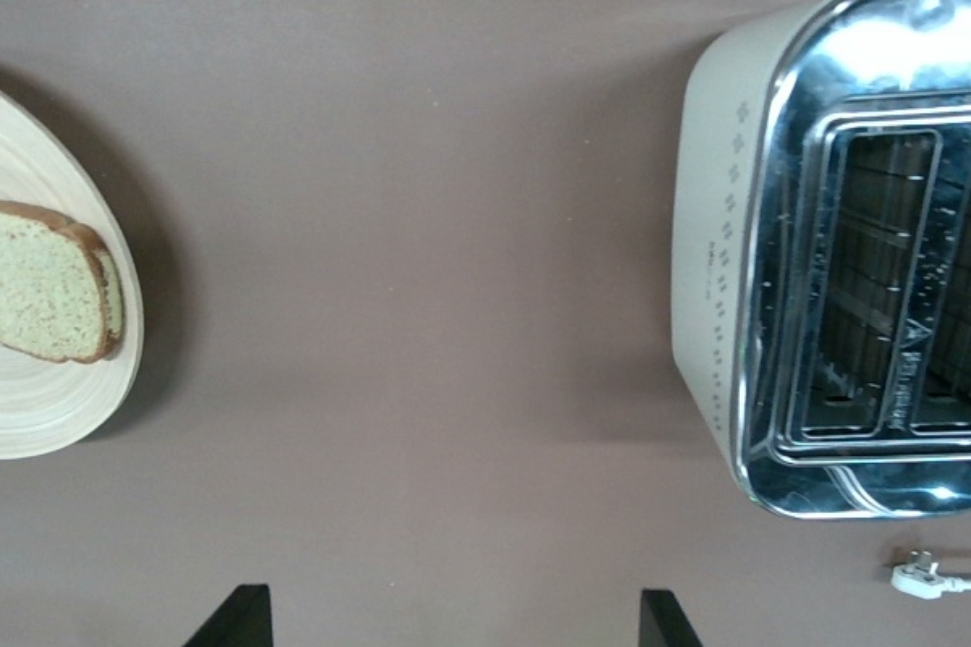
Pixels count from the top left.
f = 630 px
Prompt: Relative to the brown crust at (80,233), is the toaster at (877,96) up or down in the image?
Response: up

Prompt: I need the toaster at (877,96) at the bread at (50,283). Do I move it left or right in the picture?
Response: left

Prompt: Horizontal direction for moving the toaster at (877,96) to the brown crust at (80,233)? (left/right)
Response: left

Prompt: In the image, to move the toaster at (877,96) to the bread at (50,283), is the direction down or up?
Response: down

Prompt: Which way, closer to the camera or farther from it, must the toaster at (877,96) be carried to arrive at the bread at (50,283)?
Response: farther

